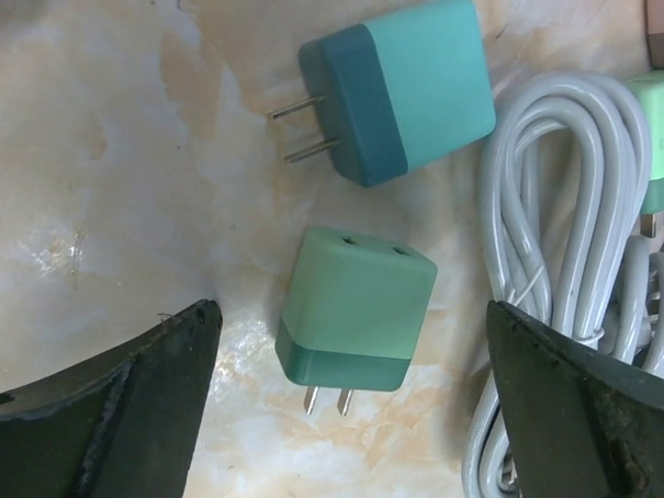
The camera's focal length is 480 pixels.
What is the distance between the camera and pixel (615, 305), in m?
0.17 m
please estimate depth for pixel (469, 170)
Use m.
0.17 m
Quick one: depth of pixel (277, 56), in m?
0.14 m
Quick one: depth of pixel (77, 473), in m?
0.07 m
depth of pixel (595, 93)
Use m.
0.14 m
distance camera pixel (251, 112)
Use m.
0.14 m
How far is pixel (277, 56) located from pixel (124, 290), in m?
0.08 m
